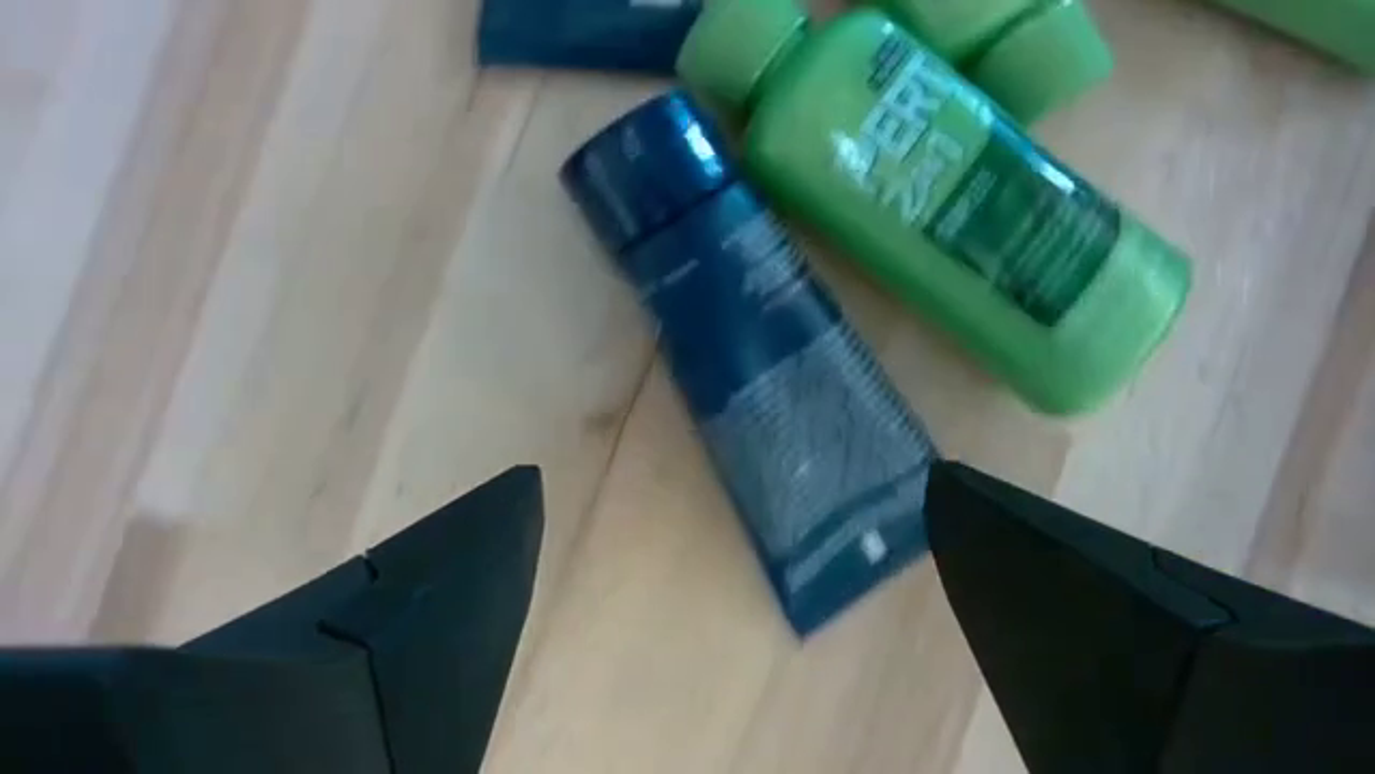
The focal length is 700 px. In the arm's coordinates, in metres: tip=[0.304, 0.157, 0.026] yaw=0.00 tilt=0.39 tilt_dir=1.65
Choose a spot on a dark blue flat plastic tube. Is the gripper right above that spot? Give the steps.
Dark blue flat plastic tube: pixel (757, 368)
Where the gripper would land: (746, 490)
Error right in the image ≈ 0.002 m
Error up in the image ≈ 0.022 m
Image right, in the arm's axes = (cos(yaw), sin(yaw)) = (cos(0.00), sin(0.00)) = (1.000, 0.000)
Image up, in the arm's axes = (-sin(yaw), cos(yaw)) = (0.000, 1.000)
Move = error right × image right + error up × image up = 0.002 × (1.000, 0.000) + 0.022 × (0.000, 1.000) = (0.002, 0.022) m
Goal = tip + move = (0.304, 0.157) + (0.002, 0.022) = (0.306, 0.179) m
Length of the move = √(0.002² + 0.022²) = 0.022 m
Lined up (within 0.02 m)? 0.022 ≥ 0.02, so no
